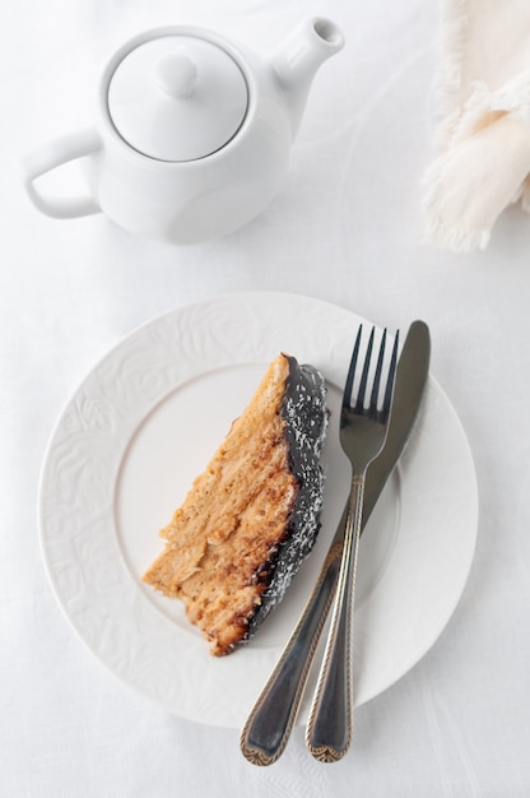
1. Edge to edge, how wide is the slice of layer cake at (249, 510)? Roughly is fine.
0.06 m
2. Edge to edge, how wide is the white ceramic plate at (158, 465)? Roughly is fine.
0.21 m
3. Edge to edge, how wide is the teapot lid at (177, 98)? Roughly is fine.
0.06 m
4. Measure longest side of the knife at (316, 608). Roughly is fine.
0.22 m
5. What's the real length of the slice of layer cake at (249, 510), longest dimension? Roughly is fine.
0.14 m
